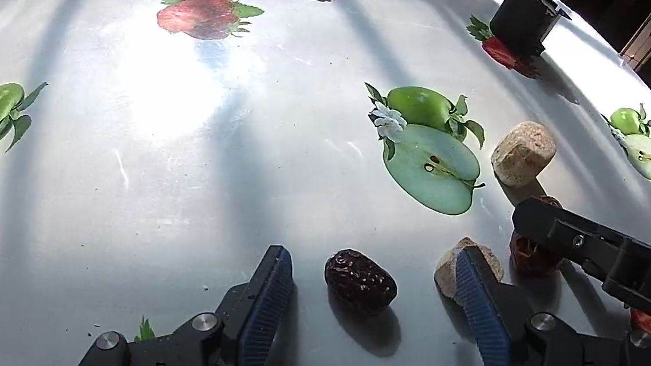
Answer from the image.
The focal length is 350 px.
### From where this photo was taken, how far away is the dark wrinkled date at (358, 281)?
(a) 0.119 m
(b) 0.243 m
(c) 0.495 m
(a)

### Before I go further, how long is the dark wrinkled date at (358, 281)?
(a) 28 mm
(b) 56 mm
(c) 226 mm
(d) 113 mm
(a)

